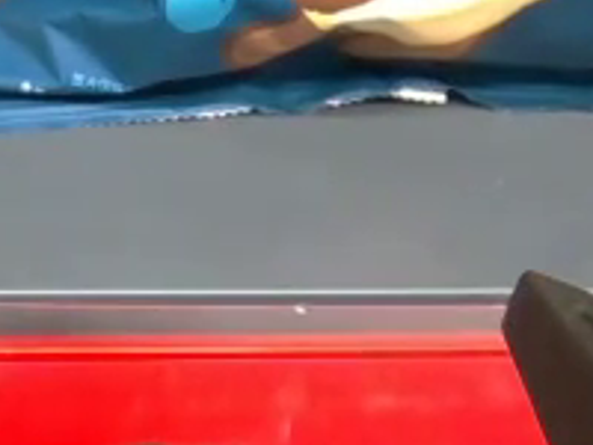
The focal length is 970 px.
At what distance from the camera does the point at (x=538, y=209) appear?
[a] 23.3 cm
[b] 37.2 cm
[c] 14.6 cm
a
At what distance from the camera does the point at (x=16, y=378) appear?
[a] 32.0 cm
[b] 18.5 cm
b
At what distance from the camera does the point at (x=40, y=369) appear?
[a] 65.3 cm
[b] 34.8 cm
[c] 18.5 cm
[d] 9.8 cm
c
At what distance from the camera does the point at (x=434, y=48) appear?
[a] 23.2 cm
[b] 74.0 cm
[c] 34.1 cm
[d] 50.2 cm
a
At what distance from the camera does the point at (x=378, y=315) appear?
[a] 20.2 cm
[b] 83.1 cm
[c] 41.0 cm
a
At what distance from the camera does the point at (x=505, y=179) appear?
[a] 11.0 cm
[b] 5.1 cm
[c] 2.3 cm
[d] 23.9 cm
d
